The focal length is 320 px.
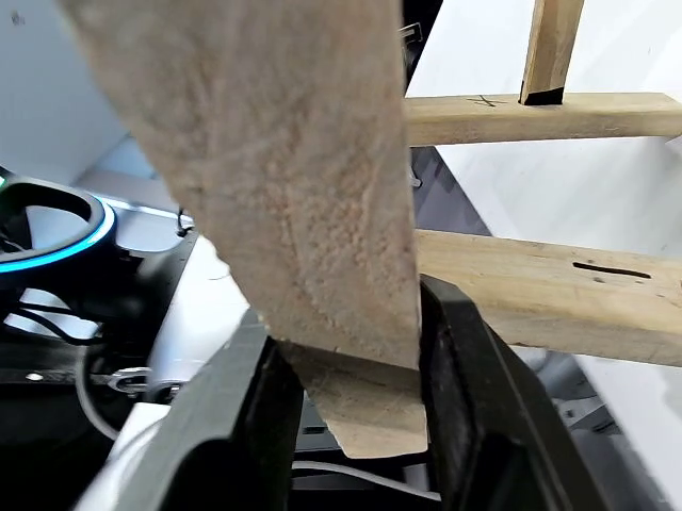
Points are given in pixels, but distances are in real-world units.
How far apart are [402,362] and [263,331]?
31 mm

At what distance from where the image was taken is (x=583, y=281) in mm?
123

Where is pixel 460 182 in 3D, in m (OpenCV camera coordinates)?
(0.168, -0.139, 0.507)

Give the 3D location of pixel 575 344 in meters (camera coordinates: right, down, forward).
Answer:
(0.082, 0.027, 0.120)

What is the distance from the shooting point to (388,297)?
0.198 ft

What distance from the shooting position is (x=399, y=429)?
3.83 inches

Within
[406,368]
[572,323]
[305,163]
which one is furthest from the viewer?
[572,323]

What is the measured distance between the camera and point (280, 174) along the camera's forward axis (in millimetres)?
50

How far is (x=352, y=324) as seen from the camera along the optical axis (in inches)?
2.48

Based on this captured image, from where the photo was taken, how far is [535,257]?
133 millimetres

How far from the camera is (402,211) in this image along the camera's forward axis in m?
0.054

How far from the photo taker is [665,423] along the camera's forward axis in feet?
0.717

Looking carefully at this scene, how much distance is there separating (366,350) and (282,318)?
1.9cm

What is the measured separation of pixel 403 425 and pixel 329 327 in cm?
5.1

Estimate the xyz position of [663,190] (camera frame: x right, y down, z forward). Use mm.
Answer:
(234, -61, 241)

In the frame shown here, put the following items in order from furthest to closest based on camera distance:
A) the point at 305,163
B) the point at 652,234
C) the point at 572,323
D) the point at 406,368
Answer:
the point at 652,234, the point at 572,323, the point at 406,368, the point at 305,163

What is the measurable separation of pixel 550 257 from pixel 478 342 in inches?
3.70

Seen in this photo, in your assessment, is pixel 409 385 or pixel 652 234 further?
pixel 652 234

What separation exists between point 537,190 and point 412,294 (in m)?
0.374

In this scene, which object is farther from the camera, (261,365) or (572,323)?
(572,323)

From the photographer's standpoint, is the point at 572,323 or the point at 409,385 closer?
the point at 409,385

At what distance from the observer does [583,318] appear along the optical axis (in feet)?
0.364

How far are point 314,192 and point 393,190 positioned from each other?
1.3 cm
